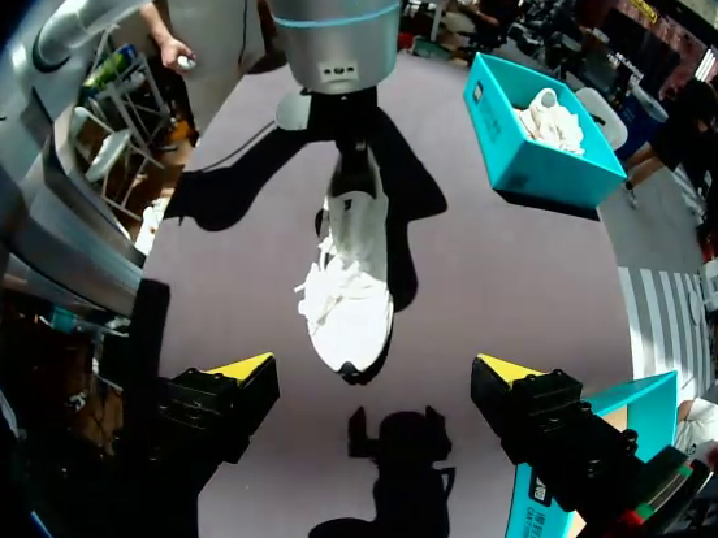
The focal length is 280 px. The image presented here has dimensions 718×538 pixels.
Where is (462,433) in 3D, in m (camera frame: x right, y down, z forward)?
(0.140, 0.231, 0.312)

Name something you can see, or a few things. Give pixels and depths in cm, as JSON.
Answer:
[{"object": "shoe", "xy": [351, 293], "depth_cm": 32.1}]

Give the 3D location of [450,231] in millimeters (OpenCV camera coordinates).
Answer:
(151, -61, 432)

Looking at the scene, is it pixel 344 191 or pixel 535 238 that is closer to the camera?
pixel 344 191

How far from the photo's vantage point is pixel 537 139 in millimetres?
516

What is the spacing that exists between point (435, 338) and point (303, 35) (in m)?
0.38

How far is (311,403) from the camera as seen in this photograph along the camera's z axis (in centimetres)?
32.9

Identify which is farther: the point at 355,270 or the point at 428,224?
the point at 428,224

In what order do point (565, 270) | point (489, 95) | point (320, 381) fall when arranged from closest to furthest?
point (320, 381)
point (565, 270)
point (489, 95)

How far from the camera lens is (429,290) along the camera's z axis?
39.3cm

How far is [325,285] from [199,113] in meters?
0.97

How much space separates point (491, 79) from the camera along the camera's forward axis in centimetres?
43.0

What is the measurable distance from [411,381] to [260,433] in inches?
8.69

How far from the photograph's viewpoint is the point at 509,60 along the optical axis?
232.1 centimetres

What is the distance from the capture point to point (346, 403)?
13.01 inches

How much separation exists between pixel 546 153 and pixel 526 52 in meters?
4.30

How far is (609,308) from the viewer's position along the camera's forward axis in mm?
380

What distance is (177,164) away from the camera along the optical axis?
1486mm
